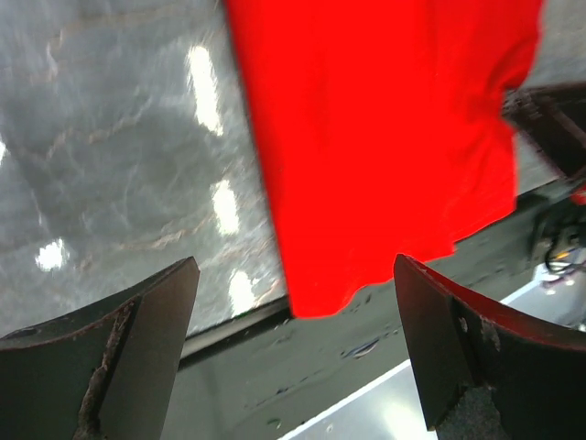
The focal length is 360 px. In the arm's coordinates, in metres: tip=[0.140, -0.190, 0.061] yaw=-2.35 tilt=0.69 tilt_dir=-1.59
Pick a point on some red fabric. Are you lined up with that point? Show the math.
Red fabric: at (383, 137)
Going straight down, the gripper lands at: (242, 219)
Offset right in the picture ≈ 0.094 m
Offset up in the picture ≈ 0.035 m
Picture right, in the arm's axes = (cos(yaw), sin(yaw)) = (cos(-2.35), sin(-2.35)) = (-0.703, -0.711)
Picture up, in the arm's axes = (-sin(yaw), cos(yaw)) = (0.711, -0.703)
Move = offset right × picture right + offset up × picture up = 0.094 × (-0.703, -0.711) + 0.035 × (0.711, -0.703) = (-0.041, -0.091) m
Goal = tip + move = (0.140, -0.190) + (-0.041, -0.091) = (0.099, -0.281) m
Length of the move = √((-0.041)² + (-0.091)²) = 0.100 m
Lined up (within 0.02 m)? 0.100 ≥ 0.02, so no
